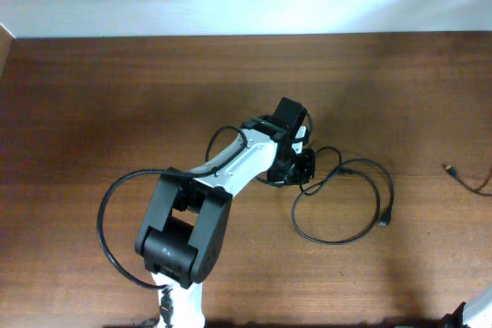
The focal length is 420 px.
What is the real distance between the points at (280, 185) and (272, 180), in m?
0.019
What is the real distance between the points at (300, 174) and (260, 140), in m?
0.210
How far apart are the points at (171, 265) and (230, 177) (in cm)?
13.1
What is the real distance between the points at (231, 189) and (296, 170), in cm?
29.6
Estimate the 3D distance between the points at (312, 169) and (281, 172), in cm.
6.7
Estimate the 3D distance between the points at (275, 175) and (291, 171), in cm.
5.4
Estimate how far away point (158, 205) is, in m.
0.507
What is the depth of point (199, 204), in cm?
53.5
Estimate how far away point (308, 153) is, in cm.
84.4
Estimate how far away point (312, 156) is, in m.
0.838
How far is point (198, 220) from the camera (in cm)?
49.7
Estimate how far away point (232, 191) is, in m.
0.554
